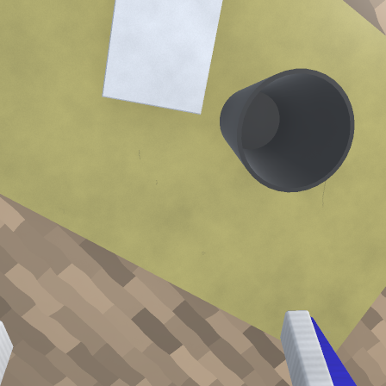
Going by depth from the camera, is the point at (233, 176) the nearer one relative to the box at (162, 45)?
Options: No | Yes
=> No
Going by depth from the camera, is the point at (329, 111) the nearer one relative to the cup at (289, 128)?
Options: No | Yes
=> Yes
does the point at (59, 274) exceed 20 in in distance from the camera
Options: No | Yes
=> No
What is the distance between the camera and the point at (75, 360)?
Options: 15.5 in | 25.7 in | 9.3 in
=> 15.5 in
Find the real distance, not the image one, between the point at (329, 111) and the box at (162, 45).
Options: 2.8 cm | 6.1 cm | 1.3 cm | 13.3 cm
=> 13.3 cm
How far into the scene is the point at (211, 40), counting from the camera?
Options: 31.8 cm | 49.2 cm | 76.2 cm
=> 31.8 cm
